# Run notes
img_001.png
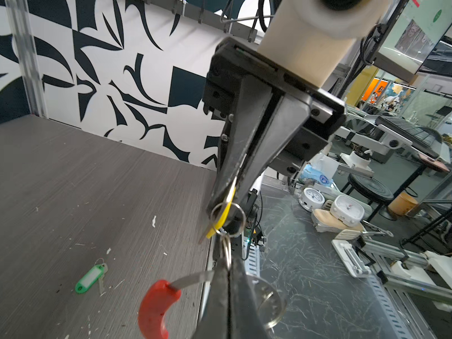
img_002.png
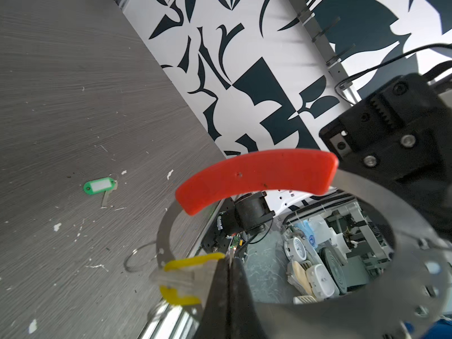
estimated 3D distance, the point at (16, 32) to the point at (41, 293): 42.5 cm
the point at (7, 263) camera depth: 22.7 cm
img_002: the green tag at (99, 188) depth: 33.4 cm
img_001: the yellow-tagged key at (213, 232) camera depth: 10.9 cm
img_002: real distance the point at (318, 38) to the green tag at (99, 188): 64.4 cm
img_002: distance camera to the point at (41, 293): 23.7 cm
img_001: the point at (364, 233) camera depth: 64.6 cm
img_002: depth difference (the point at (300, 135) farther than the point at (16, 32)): 33.1 cm
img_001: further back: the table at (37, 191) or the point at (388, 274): The point at (388, 274)
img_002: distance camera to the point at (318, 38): 52.5 cm
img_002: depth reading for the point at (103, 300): 27.8 cm
